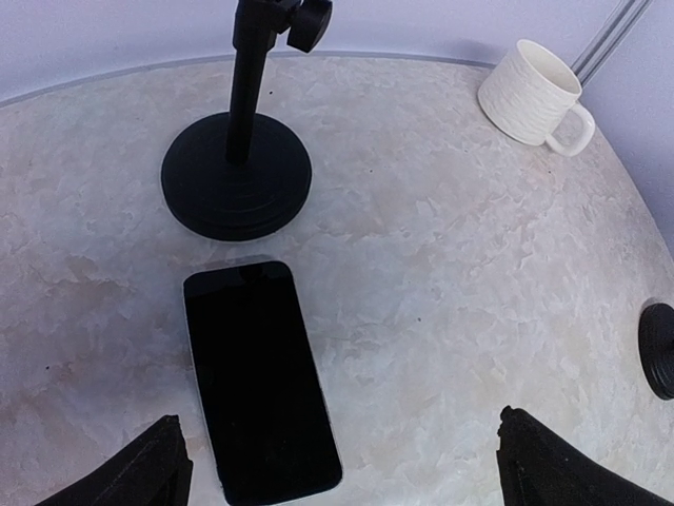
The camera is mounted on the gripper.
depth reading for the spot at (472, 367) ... 24.5 cm
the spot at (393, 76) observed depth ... 36.9 cm
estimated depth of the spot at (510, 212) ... 32.0 cm
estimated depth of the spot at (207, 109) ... 29.3 cm
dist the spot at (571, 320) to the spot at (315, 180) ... 25.4 cm
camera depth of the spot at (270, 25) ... 14.6 cm
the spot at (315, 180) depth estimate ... 28.3 cm
